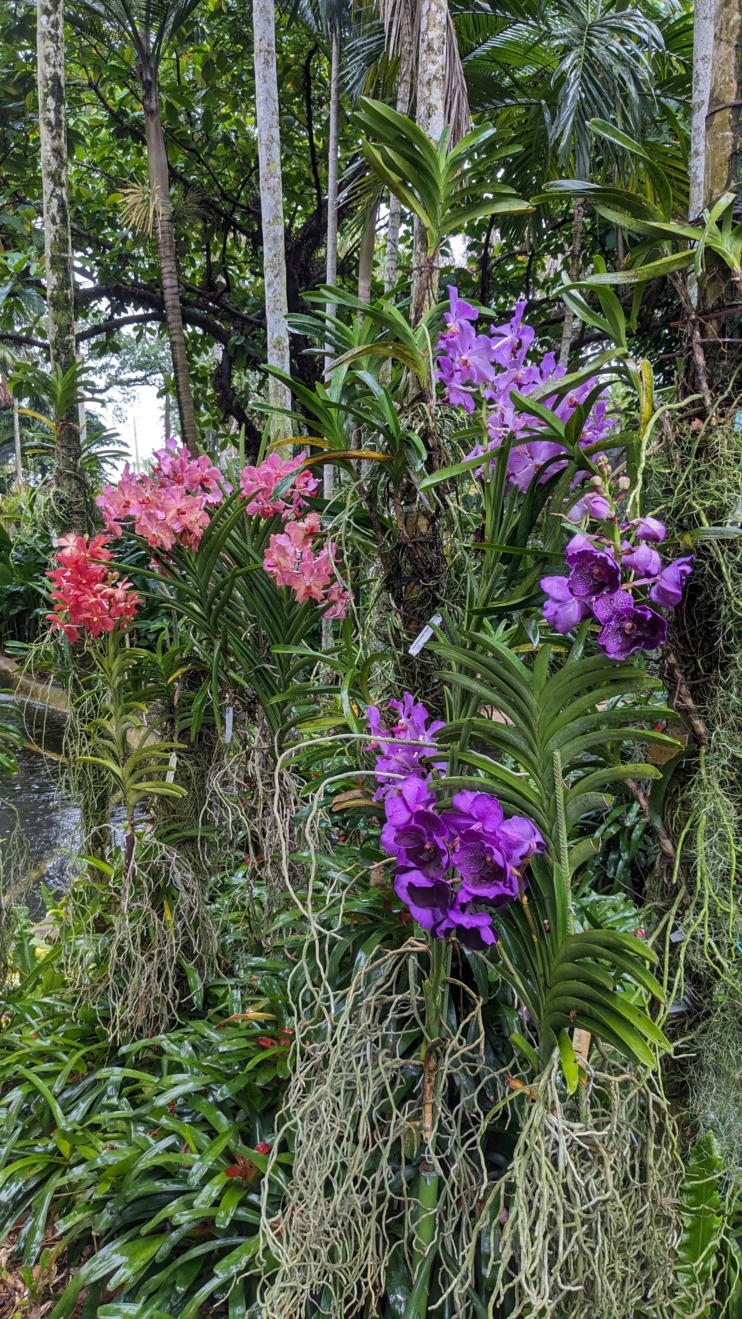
Q: the depth at the green foliage at (556, 805)?
A: Around 3.8 ft.
Q: What depth would a depth sensor at the camera report for the surface at (532, 680)?
A: Around 3.9 ft.
Q: Let me know the depth of the orchid flower cluster at (444, 839).
A: Around 3.8 ft.
Q: How far does the camera sit from the surface at (711, 647)?
A: Around 4.1 ft.
Q: Find the distance between the surface at (684, 433) and the camera.
A: Around 4.2 ft.
